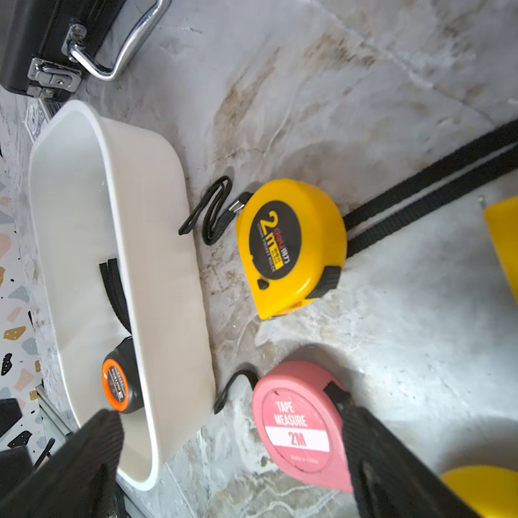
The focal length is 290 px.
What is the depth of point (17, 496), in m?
0.060
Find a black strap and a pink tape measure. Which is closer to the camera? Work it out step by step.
Black strap: pixel (111, 277), depth ≈ 30.7 cm
Pink tape measure: pixel (298, 419), depth ≈ 15.4 cm
Compare the depths: 15.4 < 30.7
Closer to the camera: pink tape measure
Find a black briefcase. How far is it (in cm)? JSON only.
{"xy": [48, 35], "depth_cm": 23.5}
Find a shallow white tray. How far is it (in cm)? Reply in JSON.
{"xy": [137, 197], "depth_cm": 17.7}
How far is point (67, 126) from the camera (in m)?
0.203
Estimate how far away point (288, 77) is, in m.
0.151
